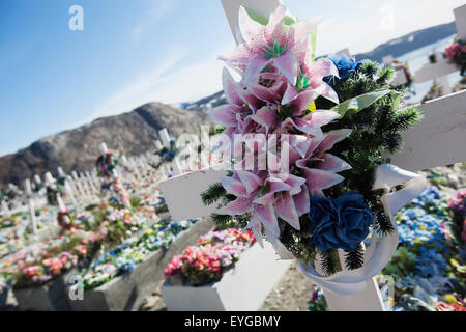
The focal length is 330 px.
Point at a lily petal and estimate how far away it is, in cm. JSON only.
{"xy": [320, 178], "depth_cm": 56.6}
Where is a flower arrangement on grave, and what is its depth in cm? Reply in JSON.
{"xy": [314, 148], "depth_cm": 56.7}
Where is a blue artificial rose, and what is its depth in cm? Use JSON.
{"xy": [340, 222], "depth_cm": 53.4}
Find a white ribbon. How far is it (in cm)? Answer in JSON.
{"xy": [376, 245], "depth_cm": 62.3}
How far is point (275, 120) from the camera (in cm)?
57.4
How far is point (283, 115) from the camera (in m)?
0.57
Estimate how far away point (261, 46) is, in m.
0.57
